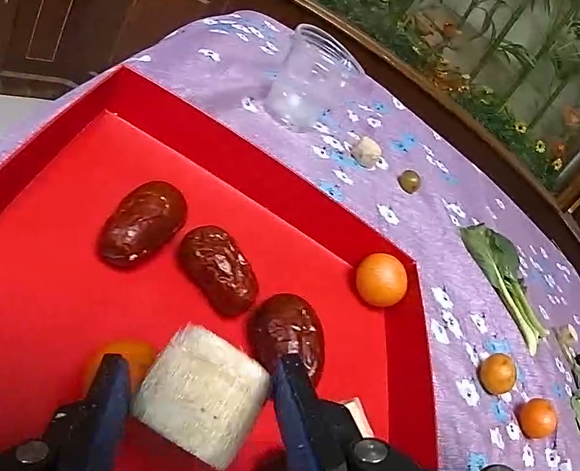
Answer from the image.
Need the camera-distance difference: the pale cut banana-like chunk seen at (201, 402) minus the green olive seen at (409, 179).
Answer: -370mm.
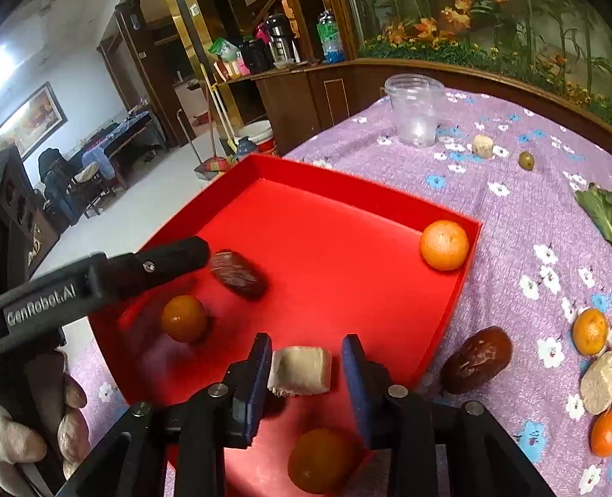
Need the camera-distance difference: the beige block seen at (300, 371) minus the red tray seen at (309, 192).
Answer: -131mm.
